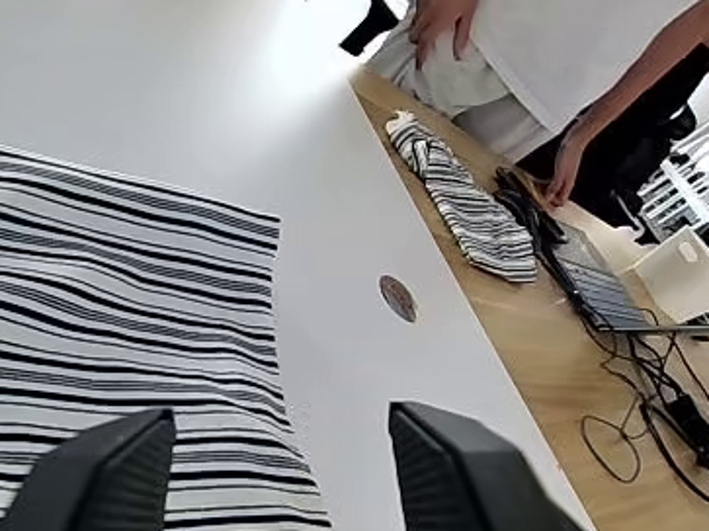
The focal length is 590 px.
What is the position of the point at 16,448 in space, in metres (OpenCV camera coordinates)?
(-0.116, 0.062, 0.189)

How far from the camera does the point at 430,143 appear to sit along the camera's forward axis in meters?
0.73

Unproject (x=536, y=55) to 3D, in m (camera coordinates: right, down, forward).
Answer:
(0.254, -0.291, 0.915)

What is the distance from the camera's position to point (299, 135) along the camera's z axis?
1.766 ft

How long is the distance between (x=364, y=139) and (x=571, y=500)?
390 mm

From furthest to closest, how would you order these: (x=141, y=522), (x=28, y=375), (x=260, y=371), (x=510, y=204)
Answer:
(x=510, y=204)
(x=260, y=371)
(x=28, y=375)
(x=141, y=522)

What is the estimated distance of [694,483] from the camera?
26.07 inches

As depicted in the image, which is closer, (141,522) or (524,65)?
(141,522)

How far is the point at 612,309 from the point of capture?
2.762ft

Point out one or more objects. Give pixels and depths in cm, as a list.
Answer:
- wooden desk (616,407): 65.0 cm

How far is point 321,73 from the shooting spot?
0.66 metres

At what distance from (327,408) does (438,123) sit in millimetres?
634

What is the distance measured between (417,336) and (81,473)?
1.292ft

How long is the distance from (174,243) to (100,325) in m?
0.07

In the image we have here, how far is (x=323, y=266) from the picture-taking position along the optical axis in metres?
0.43

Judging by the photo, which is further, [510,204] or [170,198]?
[510,204]

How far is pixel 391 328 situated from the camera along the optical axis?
0.43 m

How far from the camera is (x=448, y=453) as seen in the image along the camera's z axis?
76 mm
